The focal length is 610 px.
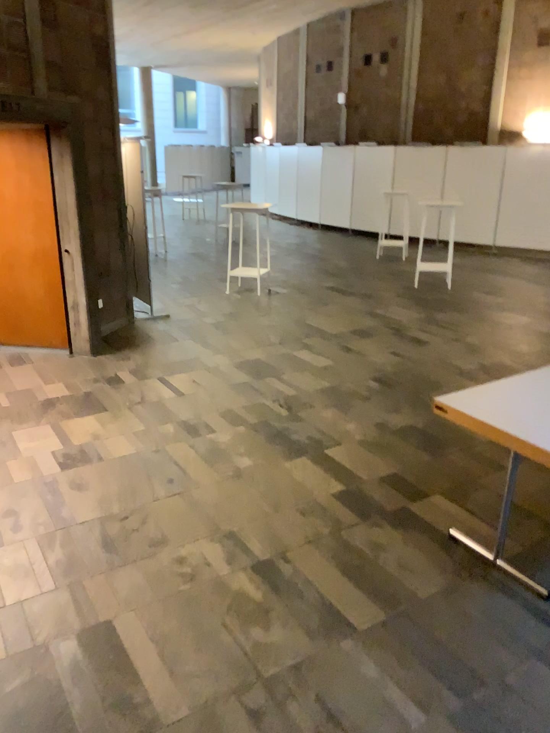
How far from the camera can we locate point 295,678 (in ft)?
7.50

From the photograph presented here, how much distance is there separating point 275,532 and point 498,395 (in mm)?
1338

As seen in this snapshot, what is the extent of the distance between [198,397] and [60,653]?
2605mm

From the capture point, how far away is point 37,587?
275 centimetres

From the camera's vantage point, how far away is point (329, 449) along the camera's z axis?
4.04 metres

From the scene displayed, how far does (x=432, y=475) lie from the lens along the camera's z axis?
12.2 ft

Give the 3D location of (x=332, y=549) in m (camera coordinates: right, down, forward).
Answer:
(0.29, 0.95, 3.02)

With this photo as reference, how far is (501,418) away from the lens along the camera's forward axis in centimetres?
278

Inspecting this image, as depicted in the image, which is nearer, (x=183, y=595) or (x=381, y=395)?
(x=183, y=595)

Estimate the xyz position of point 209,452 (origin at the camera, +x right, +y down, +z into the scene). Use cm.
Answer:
(-42, 62, 398)

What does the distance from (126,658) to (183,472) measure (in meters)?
1.45

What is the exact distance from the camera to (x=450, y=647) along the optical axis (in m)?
2.44

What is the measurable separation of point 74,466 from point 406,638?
2247 mm

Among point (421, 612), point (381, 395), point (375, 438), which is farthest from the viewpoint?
point (381, 395)

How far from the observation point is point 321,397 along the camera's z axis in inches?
191

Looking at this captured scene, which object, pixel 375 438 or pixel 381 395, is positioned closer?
pixel 375 438

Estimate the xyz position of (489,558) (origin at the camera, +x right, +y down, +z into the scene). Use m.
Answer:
(1.05, 0.97, 2.95)

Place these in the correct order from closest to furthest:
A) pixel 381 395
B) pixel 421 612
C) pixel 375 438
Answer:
pixel 421 612, pixel 375 438, pixel 381 395

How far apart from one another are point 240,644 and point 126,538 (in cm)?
93

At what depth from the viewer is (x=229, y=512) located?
333 centimetres

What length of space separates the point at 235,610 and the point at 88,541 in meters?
0.90

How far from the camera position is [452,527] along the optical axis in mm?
3203
